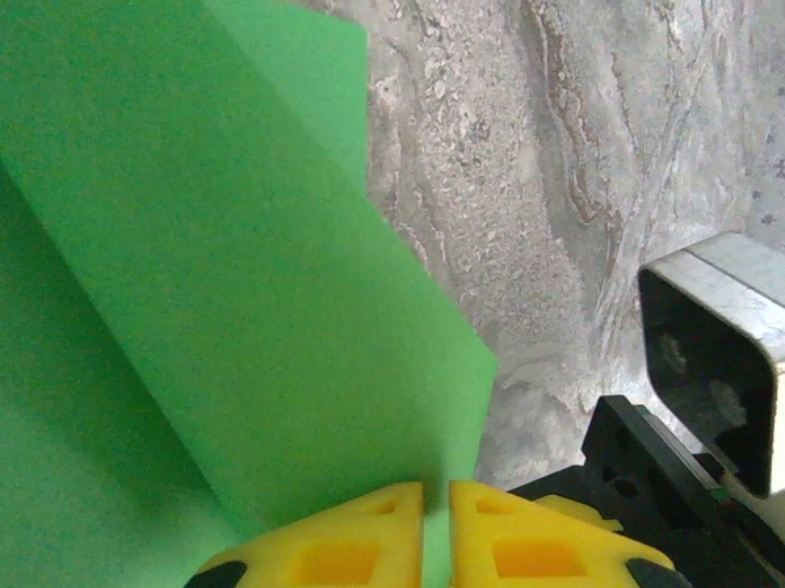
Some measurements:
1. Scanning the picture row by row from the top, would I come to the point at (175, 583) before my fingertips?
no
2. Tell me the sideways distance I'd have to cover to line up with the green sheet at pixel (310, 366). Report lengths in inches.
0.7 in left
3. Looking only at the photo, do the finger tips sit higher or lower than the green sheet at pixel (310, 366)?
lower
